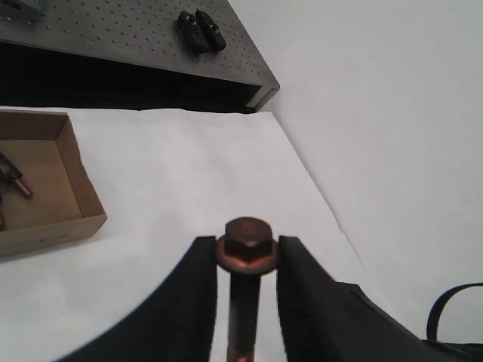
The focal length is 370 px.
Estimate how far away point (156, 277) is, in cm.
46.3
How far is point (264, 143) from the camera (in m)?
0.79
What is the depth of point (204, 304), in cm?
8.8
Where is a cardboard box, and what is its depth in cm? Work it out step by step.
Pixel: (64, 211)
Edges: (53, 113), (53, 244)
Size in the image = 244 - 113 = 131 px
Physical size ≈ 15.7 cm
Depth = focal length × physical size / size in the image = 370 × 15.7 / 131 = 44.3 cm
